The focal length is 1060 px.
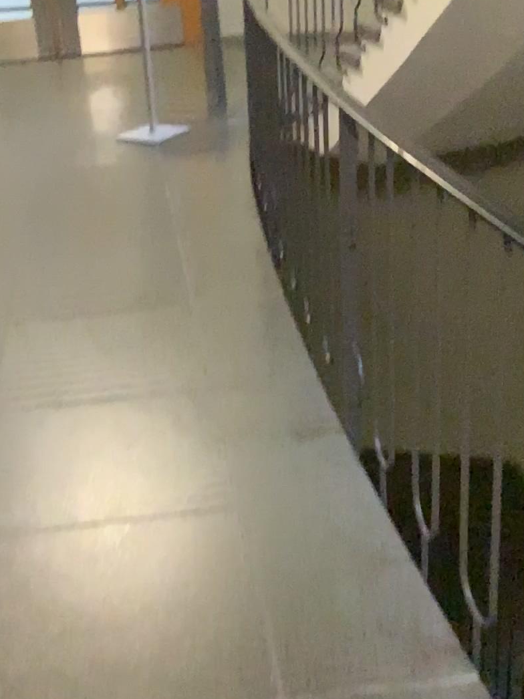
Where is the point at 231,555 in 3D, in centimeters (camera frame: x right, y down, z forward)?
(-7, 47, 244)

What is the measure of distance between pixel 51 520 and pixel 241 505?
0.47 meters

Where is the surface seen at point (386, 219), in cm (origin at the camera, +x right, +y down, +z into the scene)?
(27, -28, 229)

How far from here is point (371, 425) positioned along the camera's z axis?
8.25 feet

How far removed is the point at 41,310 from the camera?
3806 mm

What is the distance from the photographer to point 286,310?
12.2 feet

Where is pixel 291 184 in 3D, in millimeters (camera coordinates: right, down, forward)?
(101, -566, 3670)

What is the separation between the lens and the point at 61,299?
388 cm

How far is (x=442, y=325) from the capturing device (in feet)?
6.84

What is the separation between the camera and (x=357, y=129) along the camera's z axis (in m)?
2.46

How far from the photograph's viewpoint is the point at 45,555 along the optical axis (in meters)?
2.46

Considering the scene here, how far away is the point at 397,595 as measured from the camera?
89.9 inches

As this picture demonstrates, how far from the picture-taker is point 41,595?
2.33 meters
